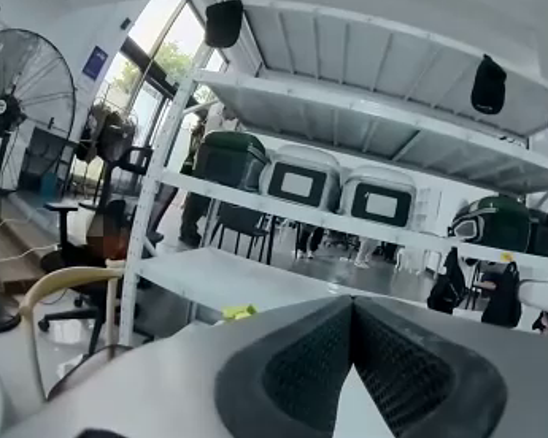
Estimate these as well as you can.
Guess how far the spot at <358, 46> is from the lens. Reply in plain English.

I'd say 0.920 m.

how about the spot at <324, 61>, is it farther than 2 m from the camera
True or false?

false

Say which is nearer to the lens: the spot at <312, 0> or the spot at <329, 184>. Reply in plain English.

It looks like the spot at <329, 184> is nearer.

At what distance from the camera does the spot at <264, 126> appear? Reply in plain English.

About 1.359 m.

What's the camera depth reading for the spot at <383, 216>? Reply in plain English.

Estimated at 0.853 m.

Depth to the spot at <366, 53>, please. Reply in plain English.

Roughly 0.945 m.

